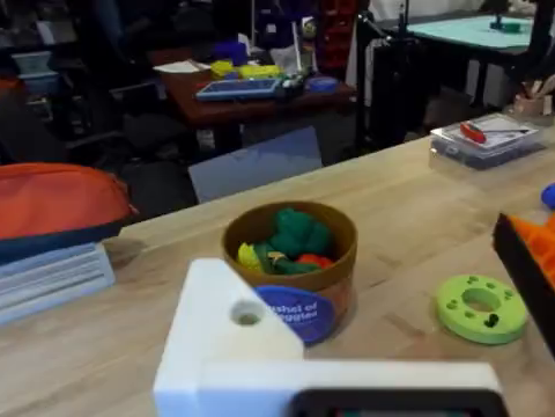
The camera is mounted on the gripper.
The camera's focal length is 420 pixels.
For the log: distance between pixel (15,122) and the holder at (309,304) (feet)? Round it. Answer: 5
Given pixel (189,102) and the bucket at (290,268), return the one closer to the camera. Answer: bucket at (290,268)
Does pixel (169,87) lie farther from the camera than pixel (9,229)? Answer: yep
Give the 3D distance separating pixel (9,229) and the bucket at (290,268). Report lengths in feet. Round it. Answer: 1
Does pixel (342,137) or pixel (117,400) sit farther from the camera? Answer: pixel (342,137)
